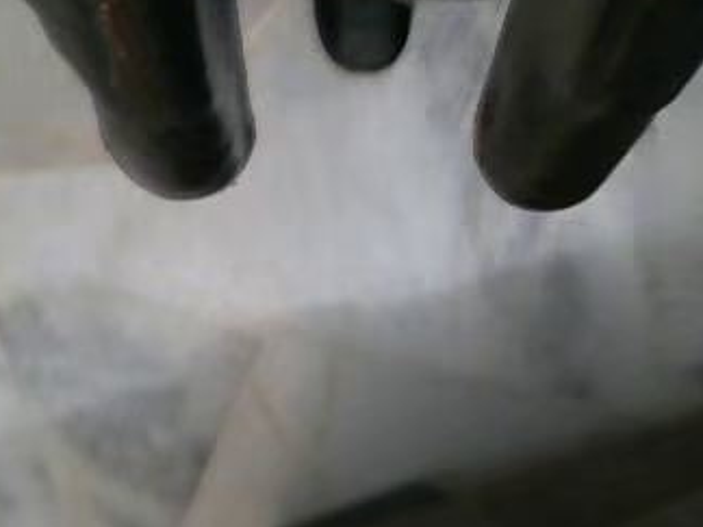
Along the camera's viewing axis, the spot at 64,185 is 591 mm out.
The distance of the spot at 263,452 from the spot at 322,76 is about 273 mm.
A string stretched from the spot at 20,463 to the spot at 64,185 would measure 198 mm.
The range from the camera to the spot at 263,452 is 630 mm.
The spot at 302,254 appears at a camera distance of 616 mm.
Relative to the camera, the spot at 20,463 sits at a depth of 612 mm.
The distance separating the spot at 302,254 and the spot at 667,413 is roughly 315 mm.
The depth at the spot at 667,413 is 676 mm.
